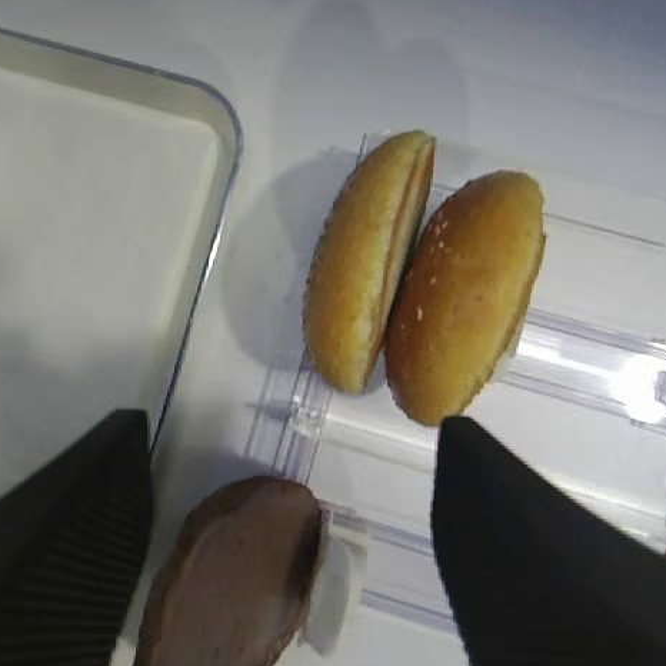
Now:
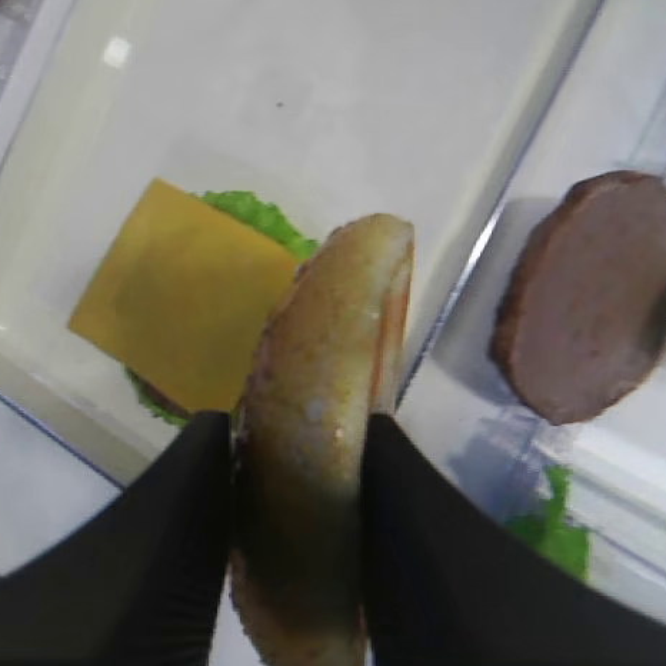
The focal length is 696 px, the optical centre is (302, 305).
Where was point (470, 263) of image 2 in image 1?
hidden
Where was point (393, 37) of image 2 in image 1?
[13, 298]
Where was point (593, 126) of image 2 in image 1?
[222, 373]
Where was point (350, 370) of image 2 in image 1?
out of view
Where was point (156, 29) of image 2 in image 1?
out of view
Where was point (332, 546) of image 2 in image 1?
moved
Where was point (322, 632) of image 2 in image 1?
out of view
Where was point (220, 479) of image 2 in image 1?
on the gripper
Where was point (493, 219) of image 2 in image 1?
hidden
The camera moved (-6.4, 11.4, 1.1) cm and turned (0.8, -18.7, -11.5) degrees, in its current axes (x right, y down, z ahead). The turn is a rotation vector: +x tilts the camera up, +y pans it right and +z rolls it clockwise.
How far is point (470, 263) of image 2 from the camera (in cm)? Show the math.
Same point in image 1: hidden, so can't triangulate
Depth by eye ≈ 30.5 cm
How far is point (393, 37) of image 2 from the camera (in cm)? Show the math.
Same point in image 1: (13, 298)
Lens distortion: small
Without the rotation = (13, 298) rotated by (-0.8, 18.7, 11.5) degrees = (259, 276)
Disparity in y = 276 − 37 = 239 px
Pixels from centre = 276 − 305 = -29 px
Depth = (focal length × move down − pixels from centre × move ahead) ÷ disparity = (696 × 11.4 − (-29) × 1.1) ÷ 239 = (7934.4 − (-31.9)) ÷ 239 = 7966.3 ÷ 239 = 33.3 cm
